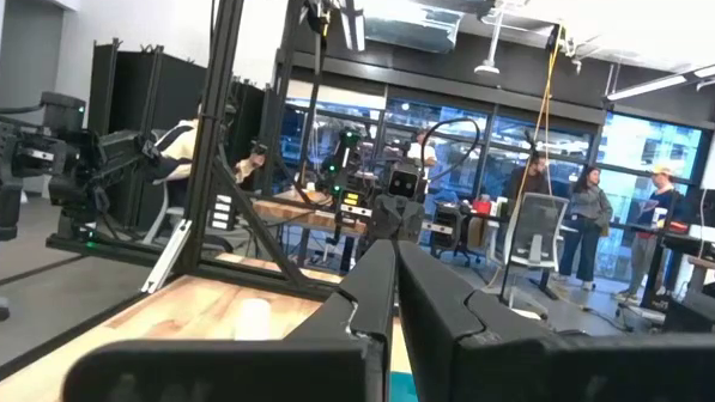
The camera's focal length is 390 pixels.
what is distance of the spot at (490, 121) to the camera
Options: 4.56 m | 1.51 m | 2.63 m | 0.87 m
4.56 m

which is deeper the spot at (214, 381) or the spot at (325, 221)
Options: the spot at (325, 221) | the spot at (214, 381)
the spot at (325, 221)

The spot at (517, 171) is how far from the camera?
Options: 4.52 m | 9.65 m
4.52 m

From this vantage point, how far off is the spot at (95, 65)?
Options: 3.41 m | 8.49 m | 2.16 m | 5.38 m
3.41 m

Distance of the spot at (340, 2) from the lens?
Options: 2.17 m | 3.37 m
3.37 m

